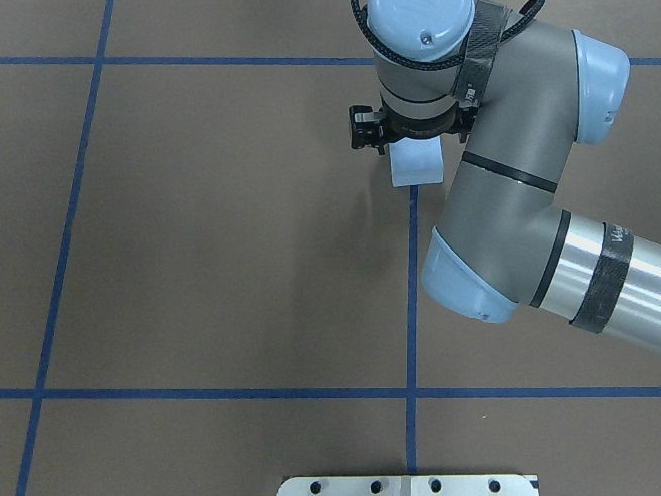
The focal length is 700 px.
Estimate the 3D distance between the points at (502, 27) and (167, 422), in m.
0.559
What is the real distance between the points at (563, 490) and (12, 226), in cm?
68.5
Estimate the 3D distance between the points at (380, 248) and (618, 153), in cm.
31.1
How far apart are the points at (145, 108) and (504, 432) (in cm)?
57.0
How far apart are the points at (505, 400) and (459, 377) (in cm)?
5.5
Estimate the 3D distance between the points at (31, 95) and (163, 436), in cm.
45.0
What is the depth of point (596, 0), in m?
0.936
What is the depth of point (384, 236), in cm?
81.9
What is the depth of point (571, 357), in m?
0.772
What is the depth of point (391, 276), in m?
0.801
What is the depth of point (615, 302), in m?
0.482
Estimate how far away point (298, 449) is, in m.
0.735
